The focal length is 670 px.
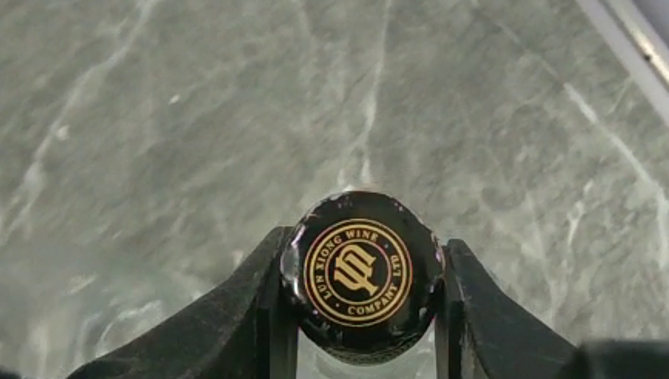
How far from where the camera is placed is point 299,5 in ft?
1.498

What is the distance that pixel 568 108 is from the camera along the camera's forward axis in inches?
16.17

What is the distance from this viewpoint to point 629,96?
1.335 feet

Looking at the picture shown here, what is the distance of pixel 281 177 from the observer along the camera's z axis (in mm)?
428

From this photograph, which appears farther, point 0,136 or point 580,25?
point 0,136

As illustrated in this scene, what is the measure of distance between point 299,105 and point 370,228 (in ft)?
1.084

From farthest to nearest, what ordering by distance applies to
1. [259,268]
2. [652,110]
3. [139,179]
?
[139,179]
[652,110]
[259,268]

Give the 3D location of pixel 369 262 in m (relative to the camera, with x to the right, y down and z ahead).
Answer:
(0.006, 0.012, 0.114)

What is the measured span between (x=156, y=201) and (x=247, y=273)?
1.085 feet

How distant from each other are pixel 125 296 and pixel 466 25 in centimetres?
27.6

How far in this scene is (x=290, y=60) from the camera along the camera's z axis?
1.468 feet

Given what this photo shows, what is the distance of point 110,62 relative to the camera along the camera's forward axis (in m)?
0.466

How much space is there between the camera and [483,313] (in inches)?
3.75

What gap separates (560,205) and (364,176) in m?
0.122

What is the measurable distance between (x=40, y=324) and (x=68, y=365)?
3.2 cm

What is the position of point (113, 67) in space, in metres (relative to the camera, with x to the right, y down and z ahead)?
(-0.148, -0.083, 0.465)

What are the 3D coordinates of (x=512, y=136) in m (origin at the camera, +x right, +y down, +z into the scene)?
(0.112, -0.034, 0.412)

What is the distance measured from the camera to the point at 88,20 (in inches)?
18.79

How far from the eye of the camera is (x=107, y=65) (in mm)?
466

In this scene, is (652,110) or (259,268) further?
(652,110)

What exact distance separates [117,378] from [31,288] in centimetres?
39.6

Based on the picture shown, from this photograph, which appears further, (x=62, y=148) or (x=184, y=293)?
(x=62, y=148)

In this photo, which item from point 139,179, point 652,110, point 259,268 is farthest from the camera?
point 139,179
